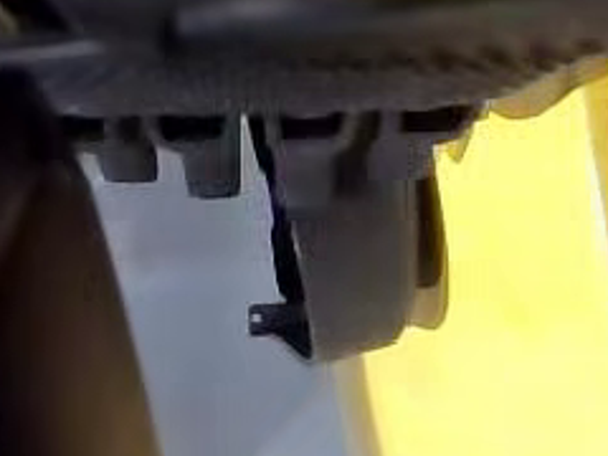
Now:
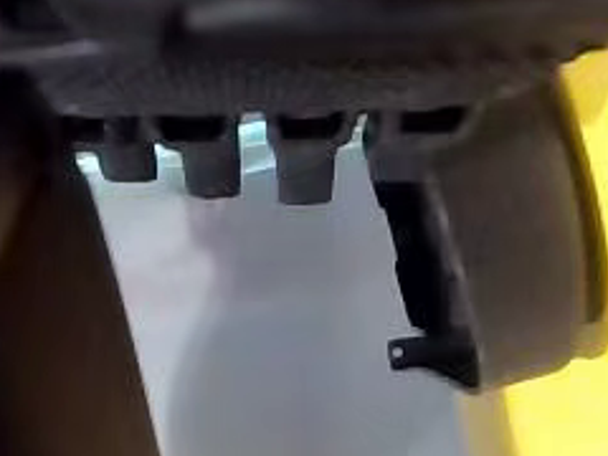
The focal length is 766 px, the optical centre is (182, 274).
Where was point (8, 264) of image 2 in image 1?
on the gripper
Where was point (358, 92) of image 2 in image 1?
on the gripper
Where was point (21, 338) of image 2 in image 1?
on the gripper
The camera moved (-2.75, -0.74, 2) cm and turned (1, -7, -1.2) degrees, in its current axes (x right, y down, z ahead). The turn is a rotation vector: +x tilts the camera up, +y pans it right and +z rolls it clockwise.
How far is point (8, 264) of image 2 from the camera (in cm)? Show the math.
Match in image 1: it moves with the camera, so can't triangulate
Depth ~ 6.0 cm
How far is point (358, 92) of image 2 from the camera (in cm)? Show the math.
Match in image 1: it moves with the camera, so can't triangulate
Depth ~ 7.8 cm
